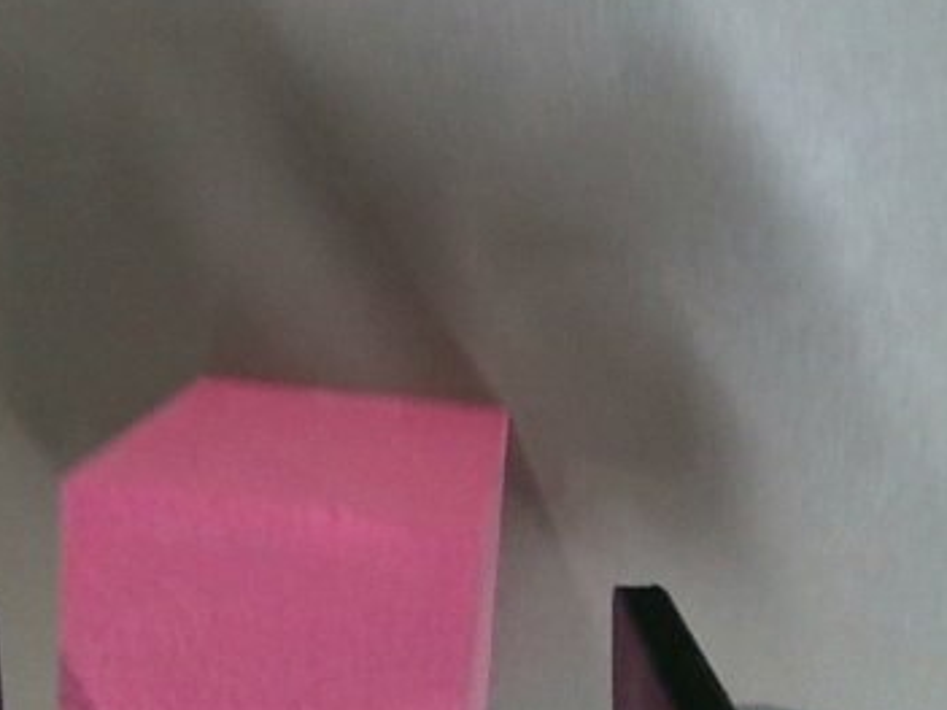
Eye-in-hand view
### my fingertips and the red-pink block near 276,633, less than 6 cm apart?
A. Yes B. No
A

